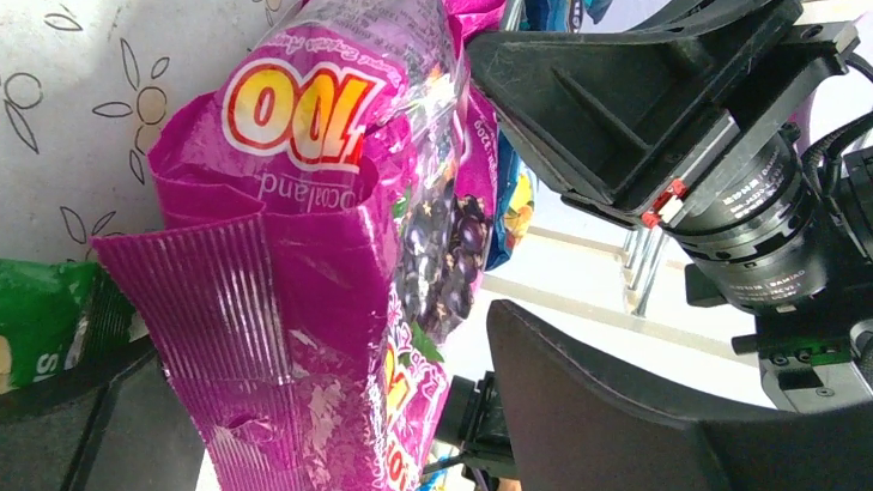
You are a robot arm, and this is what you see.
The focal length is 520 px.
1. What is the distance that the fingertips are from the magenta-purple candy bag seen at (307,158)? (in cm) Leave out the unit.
6.6
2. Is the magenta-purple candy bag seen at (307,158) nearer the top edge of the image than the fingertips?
yes
